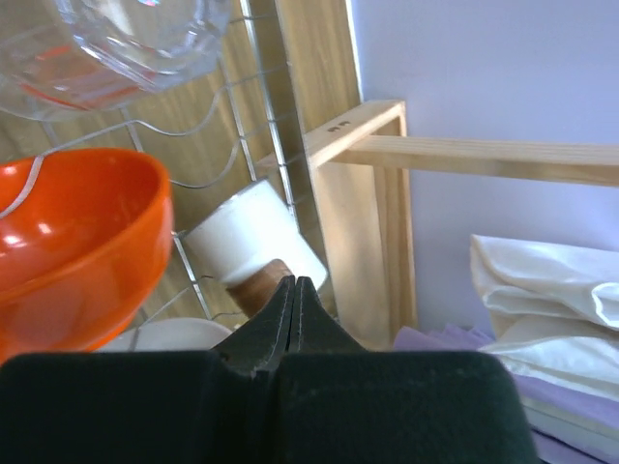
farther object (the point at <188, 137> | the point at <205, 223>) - the point at <188, 137>
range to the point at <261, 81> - 35 cm
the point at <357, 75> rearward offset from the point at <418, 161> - 12 cm
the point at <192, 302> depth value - 34 cm
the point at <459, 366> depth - 3 cm
